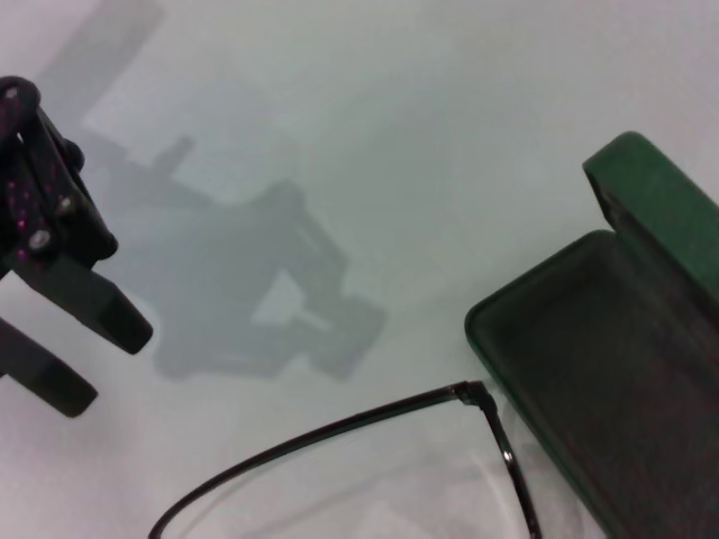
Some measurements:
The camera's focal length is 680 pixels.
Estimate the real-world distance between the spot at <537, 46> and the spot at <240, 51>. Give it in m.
Around 0.131 m.
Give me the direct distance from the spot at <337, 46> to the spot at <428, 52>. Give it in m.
roughly 0.041 m
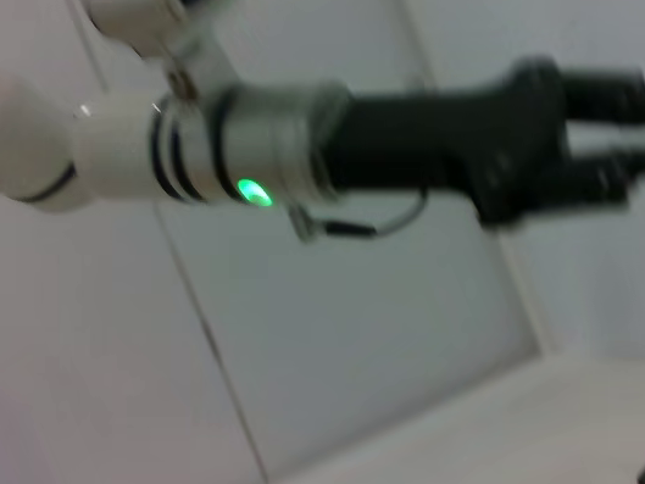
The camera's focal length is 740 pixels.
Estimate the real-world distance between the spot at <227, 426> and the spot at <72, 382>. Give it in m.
Around 0.166 m.
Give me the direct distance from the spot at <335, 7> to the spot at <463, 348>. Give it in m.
roughly 0.435 m
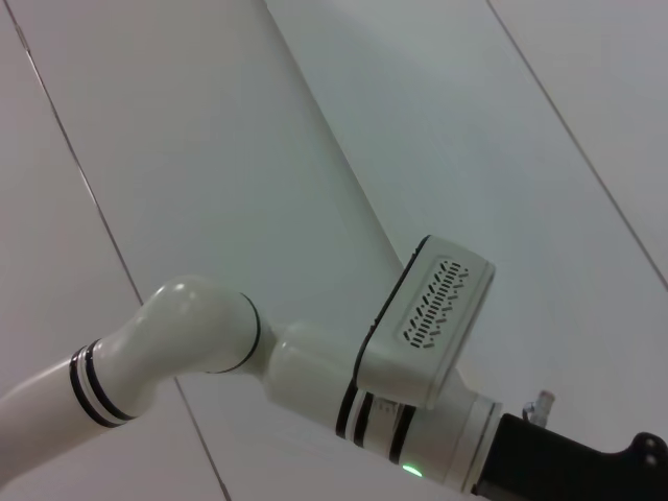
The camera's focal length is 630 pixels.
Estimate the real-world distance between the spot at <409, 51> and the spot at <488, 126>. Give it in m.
Around 0.174 m.
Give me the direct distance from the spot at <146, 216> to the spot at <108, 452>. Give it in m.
roughly 0.319 m
